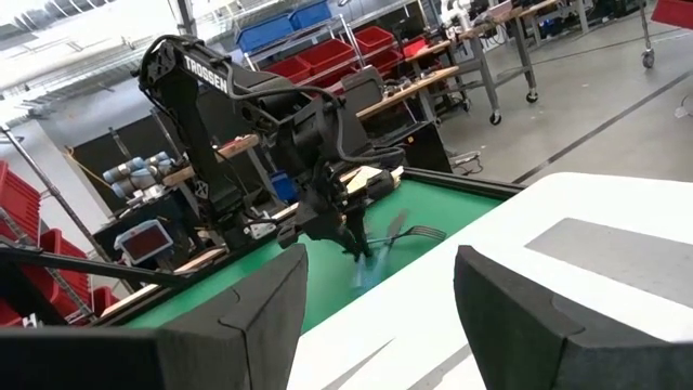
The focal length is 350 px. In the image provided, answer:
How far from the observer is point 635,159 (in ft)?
7.521

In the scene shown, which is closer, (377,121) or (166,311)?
(166,311)

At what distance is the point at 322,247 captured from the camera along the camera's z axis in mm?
617

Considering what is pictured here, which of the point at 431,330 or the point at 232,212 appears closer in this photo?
the point at 431,330

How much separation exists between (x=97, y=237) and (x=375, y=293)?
3030 mm

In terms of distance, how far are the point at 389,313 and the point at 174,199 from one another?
9.192 feet

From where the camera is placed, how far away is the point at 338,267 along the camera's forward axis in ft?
1.739

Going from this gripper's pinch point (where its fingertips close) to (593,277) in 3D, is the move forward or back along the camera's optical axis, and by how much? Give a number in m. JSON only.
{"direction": "forward", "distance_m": 0.139}

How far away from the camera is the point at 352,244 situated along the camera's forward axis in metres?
0.506

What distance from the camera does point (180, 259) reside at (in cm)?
291.3

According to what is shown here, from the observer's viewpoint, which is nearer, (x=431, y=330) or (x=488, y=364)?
(x=488, y=364)

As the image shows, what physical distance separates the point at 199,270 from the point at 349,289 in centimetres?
41.7

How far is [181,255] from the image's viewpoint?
2910mm

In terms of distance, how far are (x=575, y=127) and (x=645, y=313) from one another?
11.384 ft

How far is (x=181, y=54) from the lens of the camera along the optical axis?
0.498 m

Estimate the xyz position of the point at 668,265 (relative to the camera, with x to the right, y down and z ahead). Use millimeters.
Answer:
(258, 56, 277)

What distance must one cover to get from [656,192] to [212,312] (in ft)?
1.261

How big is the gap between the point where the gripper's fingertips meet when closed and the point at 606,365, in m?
0.065

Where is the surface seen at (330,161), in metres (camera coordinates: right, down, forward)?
(-0.020, -0.041, 0.416)

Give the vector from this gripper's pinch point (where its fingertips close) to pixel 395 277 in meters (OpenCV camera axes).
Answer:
(0.037, 0.061, 0.232)

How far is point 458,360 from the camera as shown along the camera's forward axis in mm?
280

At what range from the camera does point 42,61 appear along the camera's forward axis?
12.646 feet

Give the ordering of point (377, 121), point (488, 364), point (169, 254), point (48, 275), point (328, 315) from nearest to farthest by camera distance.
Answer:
1. point (488, 364)
2. point (328, 315)
3. point (48, 275)
4. point (169, 254)
5. point (377, 121)

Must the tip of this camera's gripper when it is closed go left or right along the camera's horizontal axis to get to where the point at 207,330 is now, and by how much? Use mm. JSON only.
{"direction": "left", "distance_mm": 33}

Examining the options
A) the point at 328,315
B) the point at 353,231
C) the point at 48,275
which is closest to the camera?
the point at 328,315

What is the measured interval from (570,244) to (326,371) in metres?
0.271

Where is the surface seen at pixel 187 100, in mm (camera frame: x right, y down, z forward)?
(-272, -164, 592)
